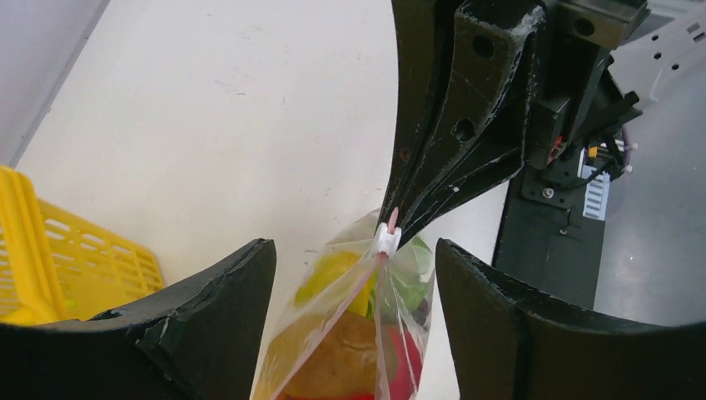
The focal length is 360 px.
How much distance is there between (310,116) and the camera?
540 millimetres

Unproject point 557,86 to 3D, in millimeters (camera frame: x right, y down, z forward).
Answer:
(78, -47, 138)

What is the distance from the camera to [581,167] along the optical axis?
501mm

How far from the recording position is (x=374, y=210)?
0.491m

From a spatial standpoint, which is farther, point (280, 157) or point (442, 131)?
point (280, 157)

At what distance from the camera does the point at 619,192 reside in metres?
0.498

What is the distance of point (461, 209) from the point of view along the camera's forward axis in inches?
19.62

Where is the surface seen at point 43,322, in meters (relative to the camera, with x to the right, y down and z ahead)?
(-0.215, 0.080, 0.248)

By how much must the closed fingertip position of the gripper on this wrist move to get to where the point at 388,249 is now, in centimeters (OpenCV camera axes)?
(1.5, 0.0, 0.4)

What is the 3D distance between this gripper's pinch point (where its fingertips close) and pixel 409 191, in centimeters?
3.9

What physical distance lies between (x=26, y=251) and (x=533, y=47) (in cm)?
33.4

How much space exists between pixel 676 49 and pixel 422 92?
0.352 m

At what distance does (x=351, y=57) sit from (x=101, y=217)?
0.439 metres

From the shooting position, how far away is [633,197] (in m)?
0.495

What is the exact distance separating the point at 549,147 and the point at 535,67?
0.174 ft

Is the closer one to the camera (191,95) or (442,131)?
(442,131)

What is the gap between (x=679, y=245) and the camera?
1.560 ft

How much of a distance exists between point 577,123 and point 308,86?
0.457 metres

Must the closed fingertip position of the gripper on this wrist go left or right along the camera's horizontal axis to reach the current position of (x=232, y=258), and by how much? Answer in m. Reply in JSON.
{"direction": "left", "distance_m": 0.039}

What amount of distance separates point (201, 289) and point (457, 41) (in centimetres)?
10.6

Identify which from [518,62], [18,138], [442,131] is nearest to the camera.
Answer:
[518,62]

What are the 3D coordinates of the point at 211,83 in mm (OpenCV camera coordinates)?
(-227, -192, 563)

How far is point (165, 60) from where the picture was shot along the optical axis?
57.9cm

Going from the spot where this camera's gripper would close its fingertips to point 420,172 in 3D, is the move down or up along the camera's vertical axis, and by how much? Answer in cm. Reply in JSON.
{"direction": "up", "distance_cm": 3.3}

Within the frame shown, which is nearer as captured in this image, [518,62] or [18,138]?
[518,62]

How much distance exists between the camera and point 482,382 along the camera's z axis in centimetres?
9.5

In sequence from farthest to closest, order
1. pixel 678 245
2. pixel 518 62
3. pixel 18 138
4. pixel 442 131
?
pixel 18 138 > pixel 678 245 > pixel 442 131 > pixel 518 62
